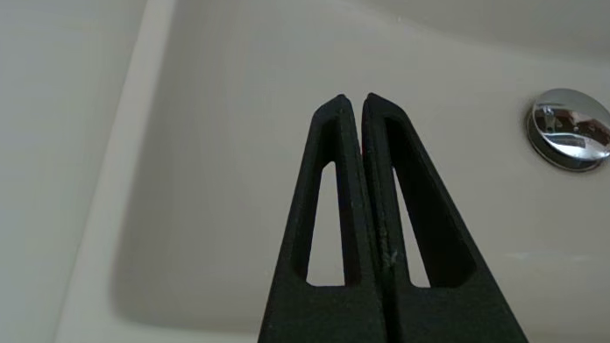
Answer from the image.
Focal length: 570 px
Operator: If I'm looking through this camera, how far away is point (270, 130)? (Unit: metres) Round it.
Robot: 0.39 metres
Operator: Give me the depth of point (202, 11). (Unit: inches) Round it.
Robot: 13 inches
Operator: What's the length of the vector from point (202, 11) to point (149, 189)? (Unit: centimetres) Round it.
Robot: 13 centimetres
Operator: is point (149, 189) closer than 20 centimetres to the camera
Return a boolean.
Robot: False
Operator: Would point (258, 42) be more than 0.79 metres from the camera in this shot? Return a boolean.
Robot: False
